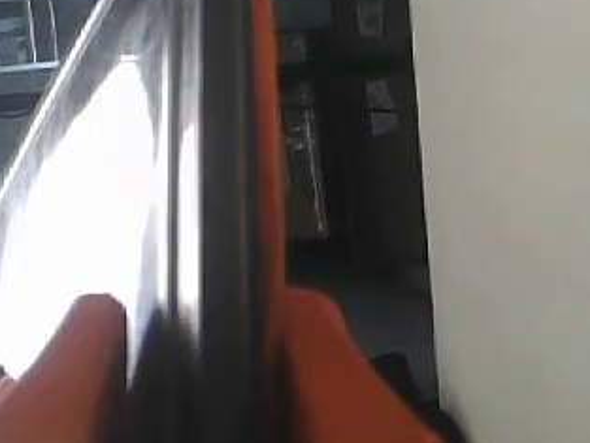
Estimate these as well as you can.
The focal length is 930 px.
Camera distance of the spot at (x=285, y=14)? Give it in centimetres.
About 199.6 cm from the camera.
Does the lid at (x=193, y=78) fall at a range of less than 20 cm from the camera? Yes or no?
Yes.
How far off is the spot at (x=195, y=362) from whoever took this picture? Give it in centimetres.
The camera is 9.0 cm from the spot at (x=195, y=362).
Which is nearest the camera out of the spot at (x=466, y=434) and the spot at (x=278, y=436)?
The spot at (x=278, y=436), I think.
